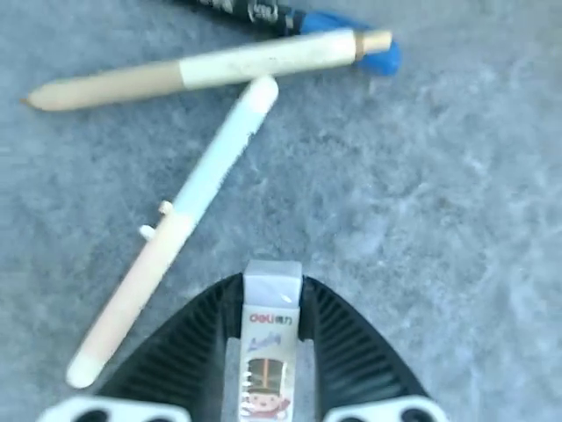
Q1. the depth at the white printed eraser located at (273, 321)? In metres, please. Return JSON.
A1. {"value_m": 0.115}

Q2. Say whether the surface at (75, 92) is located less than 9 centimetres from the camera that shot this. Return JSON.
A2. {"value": false}

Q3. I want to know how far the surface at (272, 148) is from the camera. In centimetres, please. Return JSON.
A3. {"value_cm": 16.5}

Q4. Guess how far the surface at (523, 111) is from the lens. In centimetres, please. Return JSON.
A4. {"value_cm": 16.9}

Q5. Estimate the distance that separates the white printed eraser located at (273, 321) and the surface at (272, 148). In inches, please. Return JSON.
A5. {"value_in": 3.0}

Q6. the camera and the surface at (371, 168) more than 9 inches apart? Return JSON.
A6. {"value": false}

